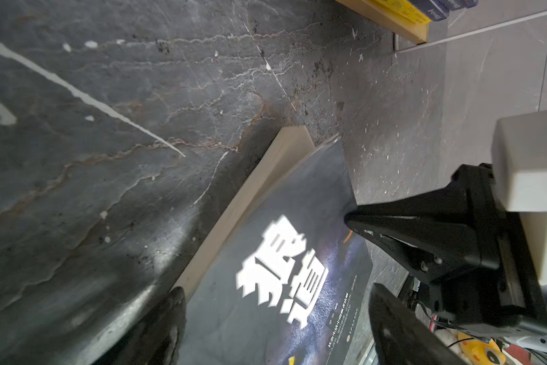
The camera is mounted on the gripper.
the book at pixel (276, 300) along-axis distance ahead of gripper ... 2.8cm
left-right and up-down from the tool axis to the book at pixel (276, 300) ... left 0.2cm / down 3.9cm
